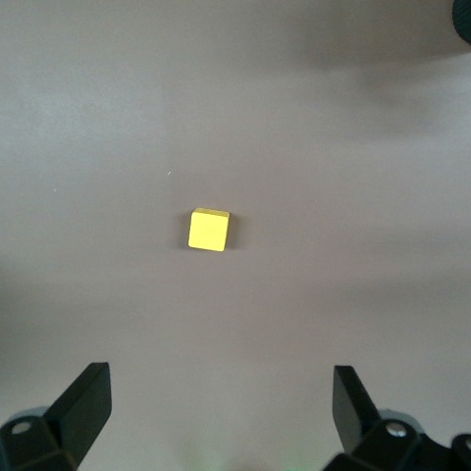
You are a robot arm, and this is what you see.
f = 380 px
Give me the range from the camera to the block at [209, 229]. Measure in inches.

Approximately 20.7 inches.

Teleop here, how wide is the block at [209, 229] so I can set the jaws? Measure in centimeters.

Approximately 5.3 centimeters.

